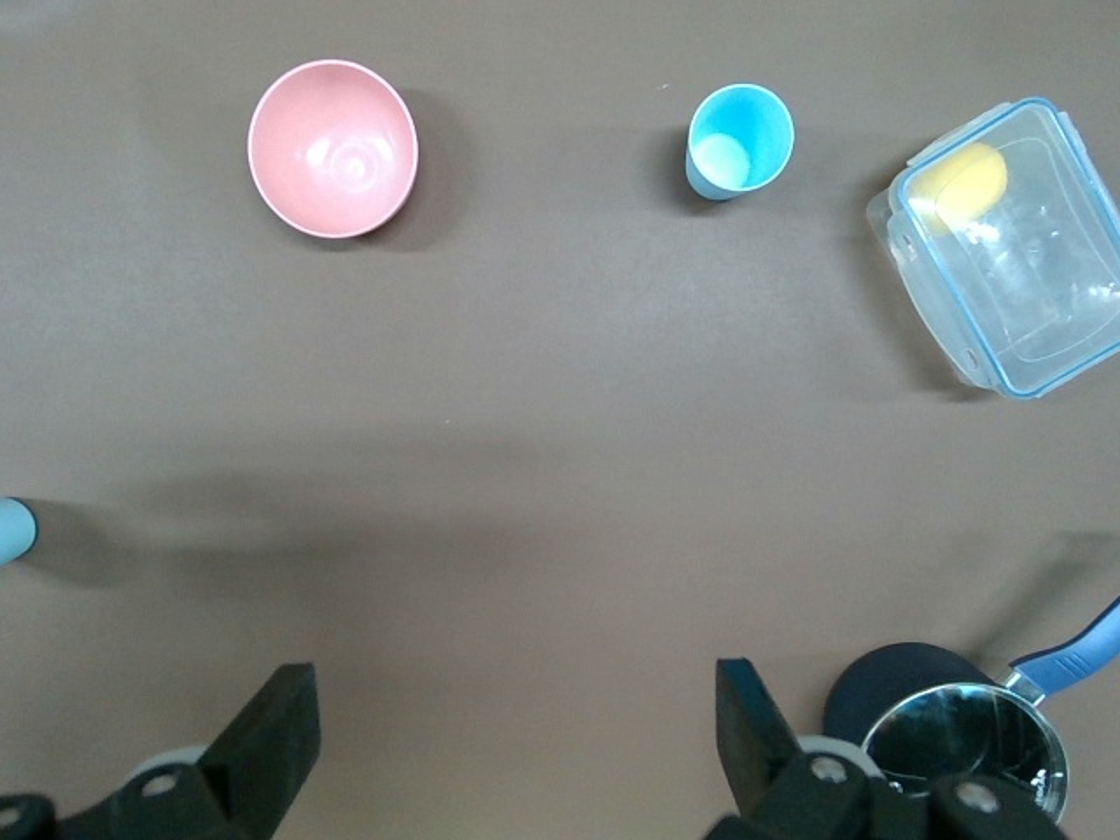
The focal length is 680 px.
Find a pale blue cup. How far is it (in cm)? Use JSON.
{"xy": [18, 524], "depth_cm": 60.4}
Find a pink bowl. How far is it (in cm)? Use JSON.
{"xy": [333, 132], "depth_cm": 57.2}
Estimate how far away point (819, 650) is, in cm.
62.7
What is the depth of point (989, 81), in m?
0.567
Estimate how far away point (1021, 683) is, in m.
0.555
